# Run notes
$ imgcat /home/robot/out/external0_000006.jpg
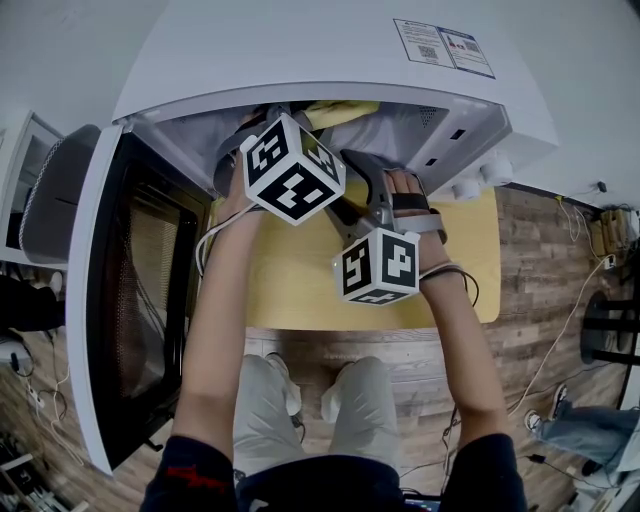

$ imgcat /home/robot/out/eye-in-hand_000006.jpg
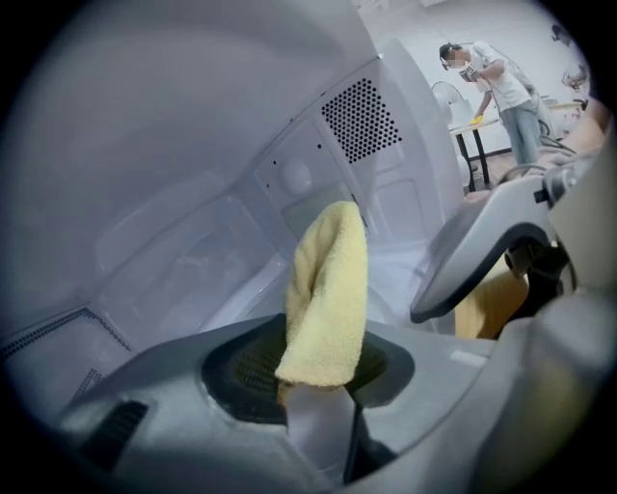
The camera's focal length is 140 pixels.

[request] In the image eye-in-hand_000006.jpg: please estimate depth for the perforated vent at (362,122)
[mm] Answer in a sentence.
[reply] The perforated vent at (362,122) lies at roughly 94 mm from the camera.
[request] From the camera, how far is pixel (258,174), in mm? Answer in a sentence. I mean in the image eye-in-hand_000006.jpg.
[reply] The range from the camera to pixel (258,174) is 181 mm.
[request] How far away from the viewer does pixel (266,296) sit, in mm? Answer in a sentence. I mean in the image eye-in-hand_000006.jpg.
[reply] Relative to the camera, pixel (266,296) sits at a depth of 217 mm.
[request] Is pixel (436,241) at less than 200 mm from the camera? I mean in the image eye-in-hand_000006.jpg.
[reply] yes
